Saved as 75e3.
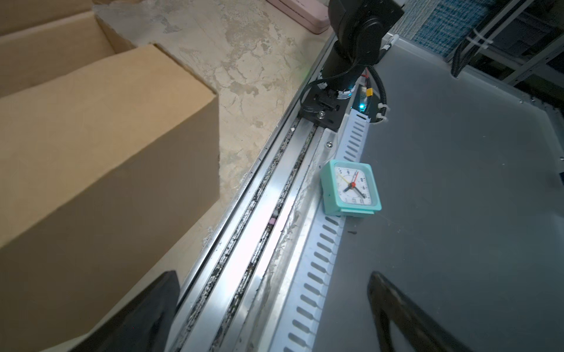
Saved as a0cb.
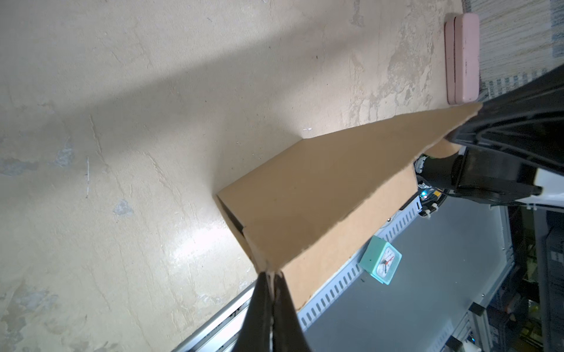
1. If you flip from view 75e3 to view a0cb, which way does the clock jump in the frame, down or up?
Down.
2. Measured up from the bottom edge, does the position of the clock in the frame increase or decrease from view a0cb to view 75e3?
Increase.
